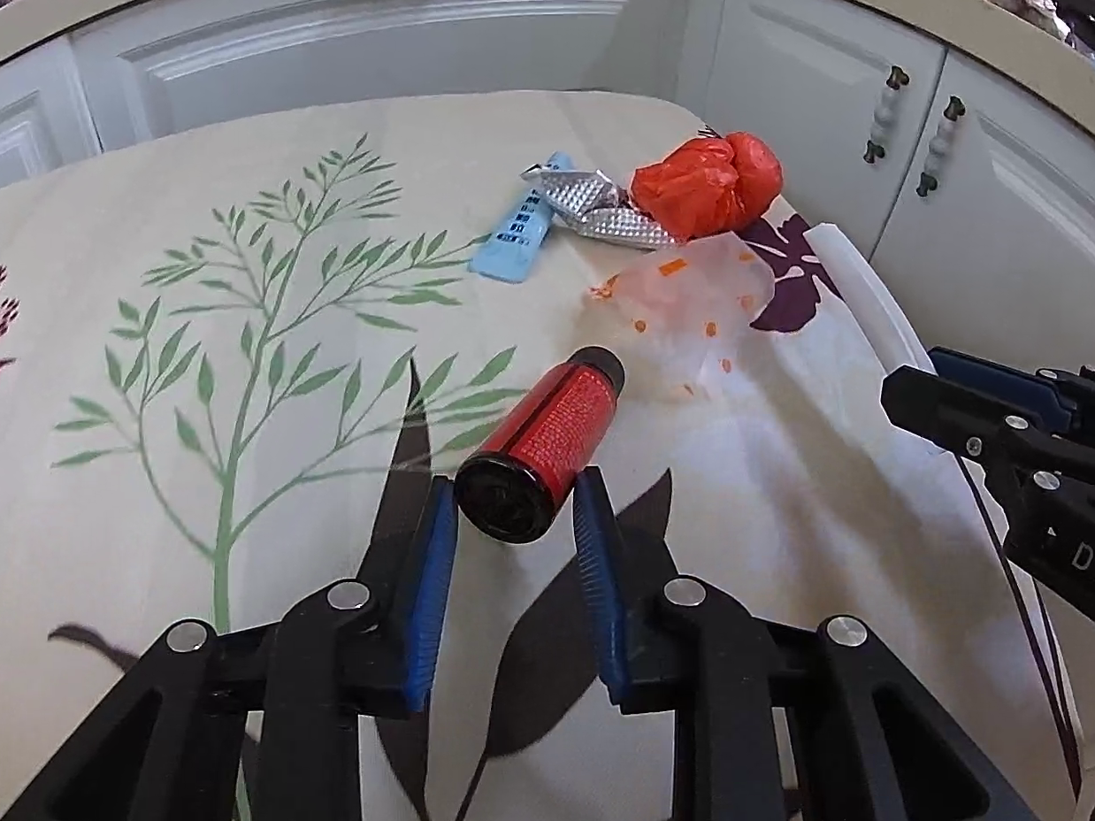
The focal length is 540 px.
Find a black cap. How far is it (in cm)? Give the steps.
Position in the image: (593, 356)
Edge pixels: (579, 349), (624, 382)
Span in pixels = √((624 − 579)² + (382 − 349)²) = 56 px
Physical span ≈ 1.6 cm
Distance = focal length × physical span ÷ span in pixels = 540 × 1.6 ÷ 56 = 15.4 cm
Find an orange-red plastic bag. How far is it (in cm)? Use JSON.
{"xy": [715, 184], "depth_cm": 20.0}
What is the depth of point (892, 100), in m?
0.41
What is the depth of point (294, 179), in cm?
27.9
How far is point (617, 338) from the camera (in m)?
0.19
